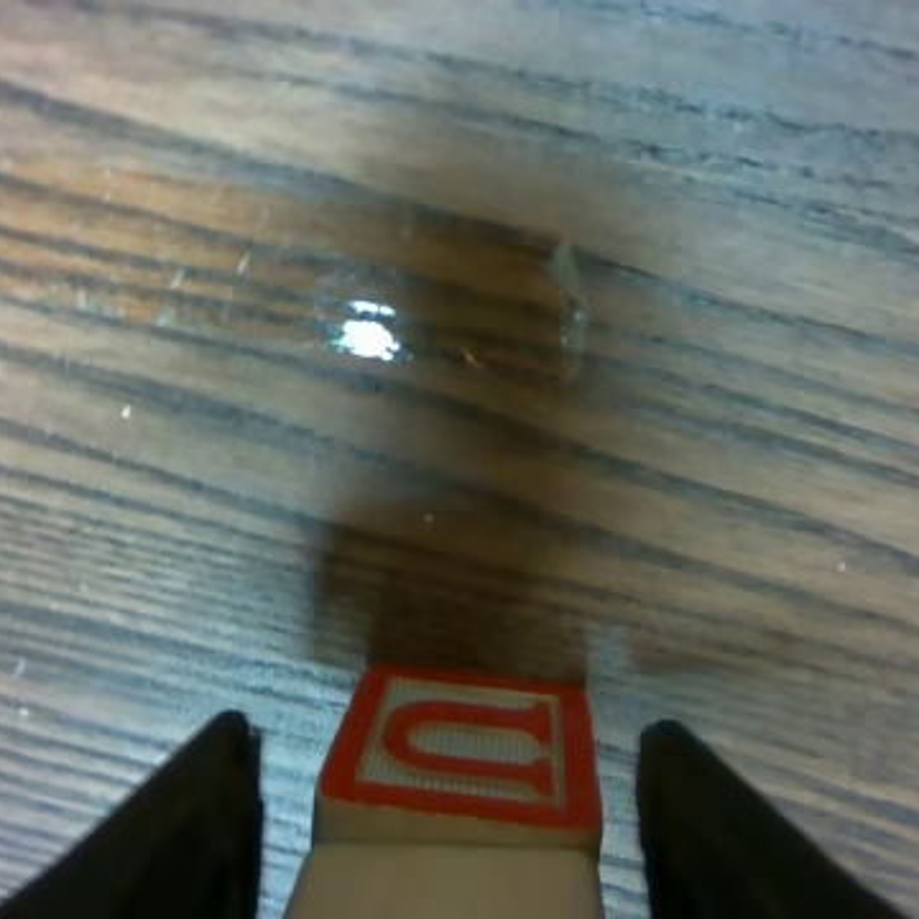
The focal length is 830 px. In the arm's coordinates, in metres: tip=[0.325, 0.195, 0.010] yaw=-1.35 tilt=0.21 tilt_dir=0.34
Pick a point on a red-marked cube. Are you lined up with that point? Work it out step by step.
Red-marked cube: at (463, 754)
Spot straight below the gripper: (468, 760)
Gap right in the picture ≈ -0.001 m
Gap up in the picture ≈ 0.002 m
Picture right, in the arm's axes = (cos(yaw), sin(yaw)) = (cos(-1.35), sin(-1.35)) = (0.219, -0.976)
Picture up, in the arm's axes = (-sin(yaw), cos(yaw)) = (0.976, 0.219)
Move = gap right * picture right + gap up * picture up = -0.001 * (0.219, -0.976) + 0.002 * (0.976, 0.219) = (0.002, 0.001) m
Target = tip + move = (0.325, 0.195) + (0.002, 0.001) = (0.327, 0.196) m
Length of the move = sqrt(0.002^2 + 0.001^2) = 0.002 m
Lined up (within 0.02 m)? 0.002 < 0.02, so yes
